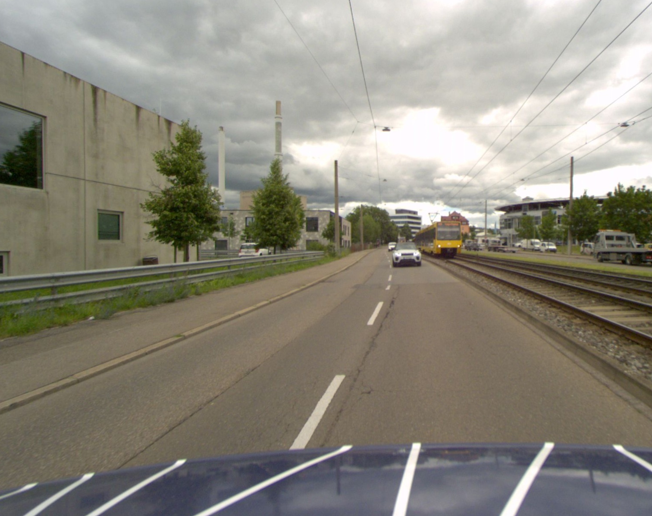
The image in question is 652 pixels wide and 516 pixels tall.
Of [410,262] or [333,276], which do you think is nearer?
[333,276]

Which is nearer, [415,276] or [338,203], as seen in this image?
[415,276]

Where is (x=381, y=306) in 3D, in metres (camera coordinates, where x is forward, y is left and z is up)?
(10.71, -1.48, -1.32)

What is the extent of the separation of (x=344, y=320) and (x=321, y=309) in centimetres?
189

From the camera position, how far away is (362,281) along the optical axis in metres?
19.4

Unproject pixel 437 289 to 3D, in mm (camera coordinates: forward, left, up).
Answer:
(14304, -4114, -1205)

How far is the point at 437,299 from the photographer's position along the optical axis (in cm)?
1185

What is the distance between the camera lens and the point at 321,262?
2981 cm

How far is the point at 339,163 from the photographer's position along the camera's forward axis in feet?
169

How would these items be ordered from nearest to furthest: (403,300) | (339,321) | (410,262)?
(339,321) → (403,300) → (410,262)

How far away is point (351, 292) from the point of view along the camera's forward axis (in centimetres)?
1438

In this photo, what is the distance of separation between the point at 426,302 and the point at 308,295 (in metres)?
5.37

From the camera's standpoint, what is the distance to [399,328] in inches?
305

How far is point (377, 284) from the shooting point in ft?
54.0

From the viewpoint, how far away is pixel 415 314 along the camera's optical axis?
29.8ft

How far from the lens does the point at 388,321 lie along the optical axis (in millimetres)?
8669

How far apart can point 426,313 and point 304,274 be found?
1268 cm

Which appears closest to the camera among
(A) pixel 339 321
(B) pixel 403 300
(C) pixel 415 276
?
(A) pixel 339 321

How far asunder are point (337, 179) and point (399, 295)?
132 feet

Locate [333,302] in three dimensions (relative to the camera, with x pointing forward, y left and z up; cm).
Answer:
(1181, -23, -132)

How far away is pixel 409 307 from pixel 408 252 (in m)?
15.7

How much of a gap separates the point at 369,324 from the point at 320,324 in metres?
1.08

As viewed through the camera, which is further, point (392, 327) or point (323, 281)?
point (323, 281)
